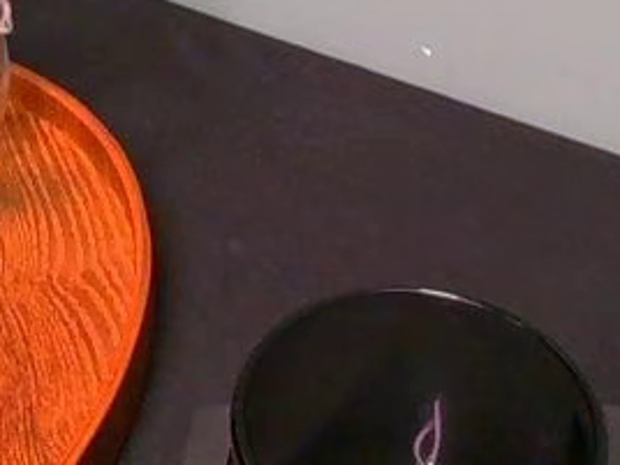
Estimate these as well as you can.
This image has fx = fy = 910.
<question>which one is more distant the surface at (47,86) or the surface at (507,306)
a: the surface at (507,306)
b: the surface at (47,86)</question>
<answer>b</answer>
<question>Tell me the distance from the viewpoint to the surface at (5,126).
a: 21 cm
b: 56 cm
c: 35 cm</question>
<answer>c</answer>
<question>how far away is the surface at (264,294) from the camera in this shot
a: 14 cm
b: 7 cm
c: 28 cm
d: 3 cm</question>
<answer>c</answer>
